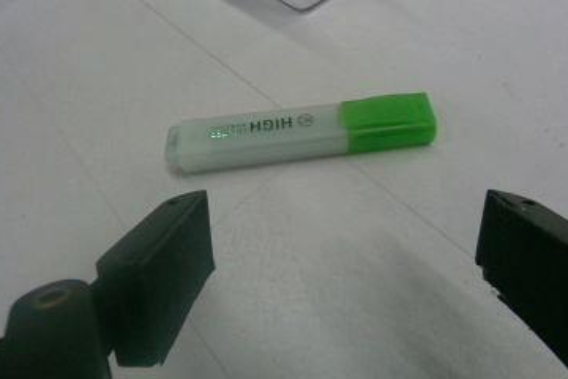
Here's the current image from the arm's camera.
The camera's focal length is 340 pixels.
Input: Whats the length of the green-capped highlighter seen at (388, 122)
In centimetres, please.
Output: 11.9 cm.
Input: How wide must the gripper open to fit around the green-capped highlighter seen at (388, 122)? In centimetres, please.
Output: 2.2 cm.
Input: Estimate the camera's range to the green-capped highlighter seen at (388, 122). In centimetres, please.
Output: 15.1 cm.
